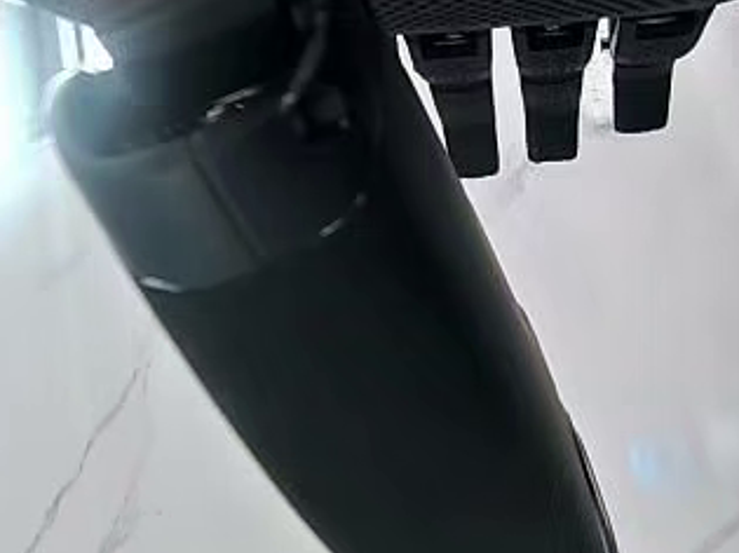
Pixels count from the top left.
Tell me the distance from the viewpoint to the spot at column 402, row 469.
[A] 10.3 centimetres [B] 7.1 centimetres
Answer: B
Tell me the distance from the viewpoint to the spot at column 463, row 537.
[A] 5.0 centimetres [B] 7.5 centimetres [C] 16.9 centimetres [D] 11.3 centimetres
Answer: B
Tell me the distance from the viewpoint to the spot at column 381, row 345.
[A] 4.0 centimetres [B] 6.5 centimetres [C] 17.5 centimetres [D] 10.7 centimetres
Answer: B
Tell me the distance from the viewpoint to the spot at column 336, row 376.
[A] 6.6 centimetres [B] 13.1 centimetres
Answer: A
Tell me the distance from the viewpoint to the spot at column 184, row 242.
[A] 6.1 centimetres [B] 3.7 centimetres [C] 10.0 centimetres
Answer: A
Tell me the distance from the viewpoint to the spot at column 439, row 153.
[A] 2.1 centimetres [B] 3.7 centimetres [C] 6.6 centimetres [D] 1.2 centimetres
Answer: C
